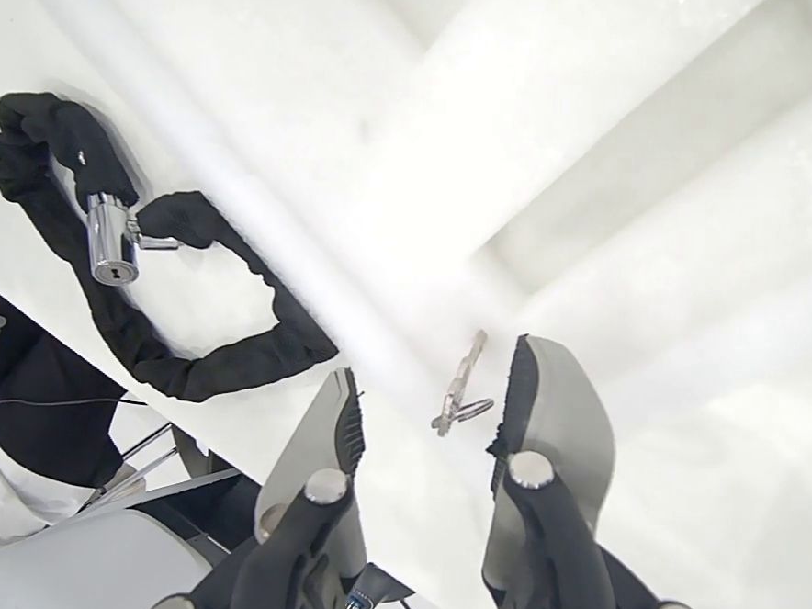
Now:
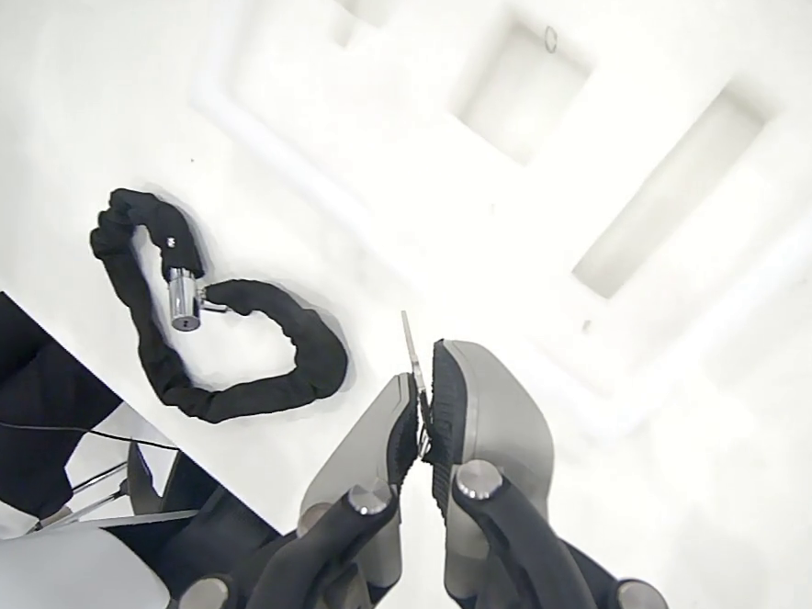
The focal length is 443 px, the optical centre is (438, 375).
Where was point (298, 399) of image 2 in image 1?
[291, 365]
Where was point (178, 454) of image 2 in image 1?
hidden
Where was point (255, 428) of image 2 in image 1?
[254, 402]
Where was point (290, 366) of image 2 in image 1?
[271, 318]
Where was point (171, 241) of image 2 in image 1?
[81, 155]
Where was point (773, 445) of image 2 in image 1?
out of view
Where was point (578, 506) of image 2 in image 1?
[722, 495]
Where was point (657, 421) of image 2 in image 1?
out of view
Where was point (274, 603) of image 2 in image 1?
on the gripper
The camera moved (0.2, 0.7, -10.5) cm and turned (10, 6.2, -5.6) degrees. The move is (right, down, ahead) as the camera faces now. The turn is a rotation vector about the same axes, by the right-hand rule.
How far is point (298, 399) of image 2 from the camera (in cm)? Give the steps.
Same point in image 1: (291, 365)
Lens distortion: small
Corrected for the turn = (291, 365) rotated by (-10, -6.2, 5.6) degrees = (232, 426)
Parallax in x = 232 - 298 = -66 px
Pixels from centre = 232 - 438 = -206 px
Depth = (focal length · move right - pixels from centre · move ahead) / parallax = (443 · 0.2 - (-206) · (-10.5)) / (-66) = (88.6 - 2163) / (-66) = -2074.4 / (-66) = 31.4 cm
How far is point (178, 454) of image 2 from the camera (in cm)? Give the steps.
Same point in image 1: hidden, so can't triangulate
Estimated depth ≈ 73.7 cm
